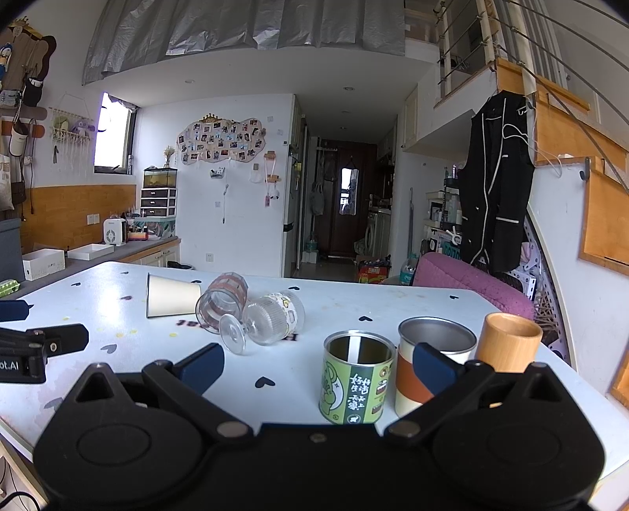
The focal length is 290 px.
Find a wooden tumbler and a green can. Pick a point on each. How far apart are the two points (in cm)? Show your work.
Wooden tumbler: at (510, 339), depth: about 23.0 cm
Green can: at (374, 353), depth: about 30.8 cm
Gap across the image: about 12.3 cm
Depth gap = 30.8 - 23.0 = 7.8 cm
Straight-line distance = sqrt(gap across the image^2 + depth gap^2) = sqrt(12.3^2 + 7.8^2) = 14.6 cm
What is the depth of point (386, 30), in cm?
133.5
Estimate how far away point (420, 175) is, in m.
2.392
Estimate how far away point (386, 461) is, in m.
0.047
